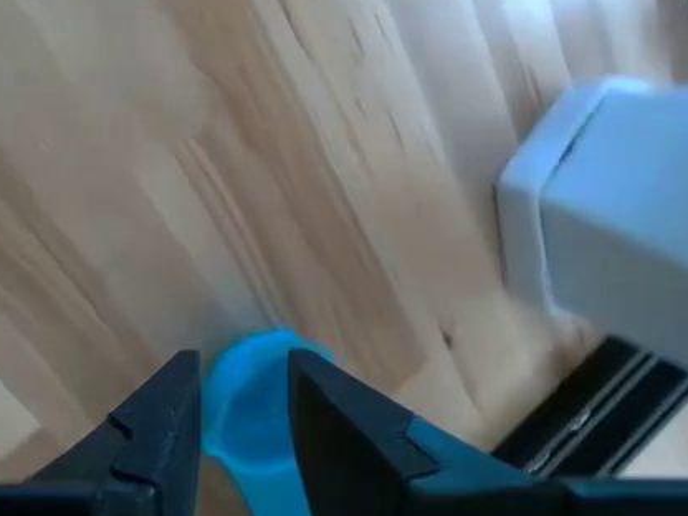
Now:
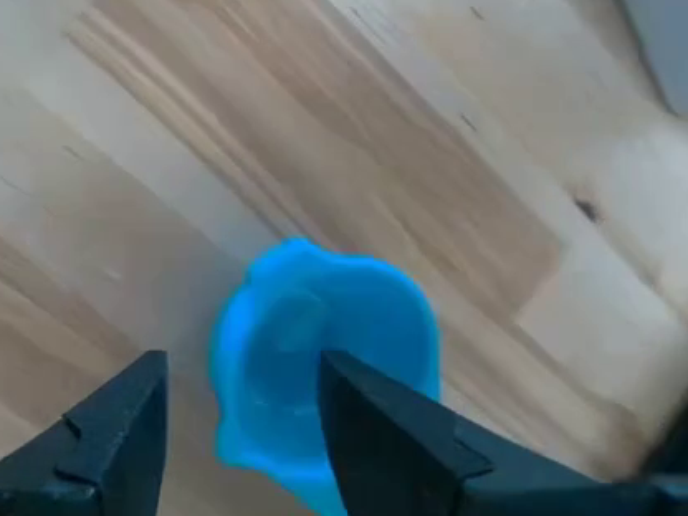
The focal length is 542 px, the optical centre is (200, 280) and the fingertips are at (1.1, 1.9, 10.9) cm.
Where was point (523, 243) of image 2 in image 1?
[403, 352]
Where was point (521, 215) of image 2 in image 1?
[408, 335]
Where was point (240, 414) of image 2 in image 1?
[225, 429]
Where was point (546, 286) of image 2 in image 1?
[409, 382]
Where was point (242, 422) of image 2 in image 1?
[225, 434]
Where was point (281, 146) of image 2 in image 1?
[284, 260]
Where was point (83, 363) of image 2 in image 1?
[128, 373]
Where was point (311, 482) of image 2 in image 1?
[261, 478]
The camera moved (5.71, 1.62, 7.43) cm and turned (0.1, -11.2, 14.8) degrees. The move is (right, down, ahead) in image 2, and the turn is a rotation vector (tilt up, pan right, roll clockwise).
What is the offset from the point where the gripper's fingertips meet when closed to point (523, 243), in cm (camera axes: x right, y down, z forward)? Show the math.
Match in image 1: (403, 352)
Lens distortion: small
Corrected for the turn = (403, 352) rotated by (-0.1, 11.2, -14.8) degrees = (548, 286)
Disparity in y = 286 - 243 = 43 px
Pixels from centre = 286 - 280 = 6 px
Depth = (focal length * move down - pixels from centre * move ahead) / disparity = (542 * 1.62 - 6 * 7.43) / 43 = (878.04 - 44.58) / 43 = 833.46 / 43 = 19.4 cm
Right of the camera = (x - centre x) * depth / focal length = (523 - 200) * 19.4 / 542 = 11.6 cm
Down from the camera = (y - centre y) * depth / focal length = (243 - 280) * 19.4 / 542 = -1.3 cm
Offset = (right, down, depth) - fingertips = (11.6, -1.3, 19.4) - (1.1, 1.9, 10.9) = (10.5, -3.2, 8.5) cm
Would closing now pinch that exact spot? no
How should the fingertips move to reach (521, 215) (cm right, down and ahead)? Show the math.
Match in image 1: (408, 335)
Lens distortion: small
Corrected for the turn = (408, 335) rotated by (-0.1, 11.2, -14.8) degrees = (549, 266)
Disparity in y = 266 - 215 = 51 px
Pixels from centre = 266 - 280 = -14 px
Depth = (focal length * move down - pixels from centre * move ahead) / disparity = (542 * 1.62 - (-14) * 7.43) / 51 = (878.04 - (-104.02)) / 51 = 982.06 / 51 = 19.3 cm
Right of the camera = (x - centre x) * depth / focal length = (521 - 200) * 19.3 / 542 = 11.4 cm
Down from the camera = (y - centre y) * depth / focal length = (215 - 280) * 19.3 / 542 = -2.3 cm
Offset = (right, down, depth) - fingertips = (11.4, -2.3, 19.3) - (1.1, 1.9, 10.9) = (10.3, -4.2, 8.4) cm
Would closing now pinch that exact spot? no
